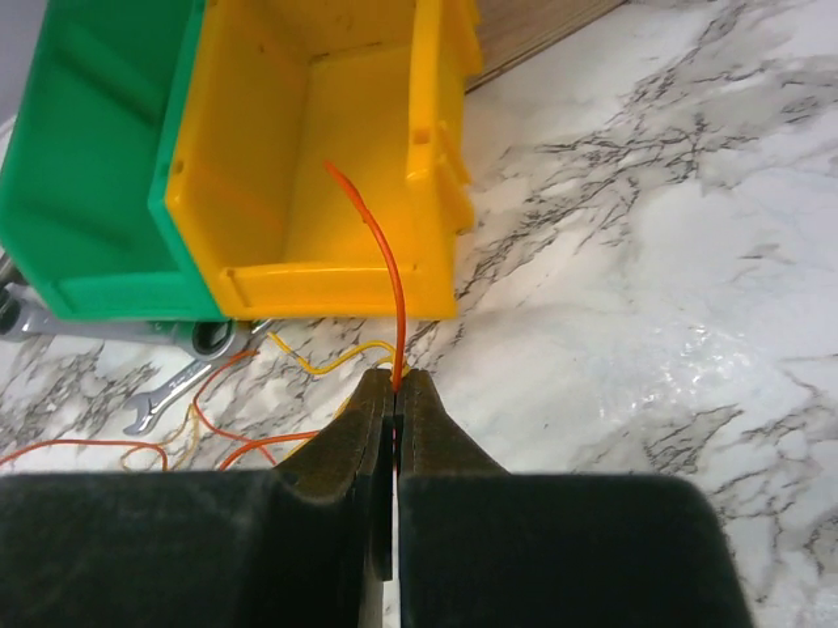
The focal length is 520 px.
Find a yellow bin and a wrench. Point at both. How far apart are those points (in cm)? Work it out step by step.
Yellow bin: at (304, 84), depth ≈ 30.8 cm
Wrench: at (149, 404), depth ≈ 30.4 cm
Offset across the image ≈ 21.3 cm
Depth offset = 30.8 - 30.4 = 0.4 cm
Straight-line distance = √(offset across the image² + depth offset²) = √(21.3² + 0.4²) = 21.3 cm
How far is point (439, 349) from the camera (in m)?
0.252
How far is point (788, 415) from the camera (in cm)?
19.2
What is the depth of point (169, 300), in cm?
26.3
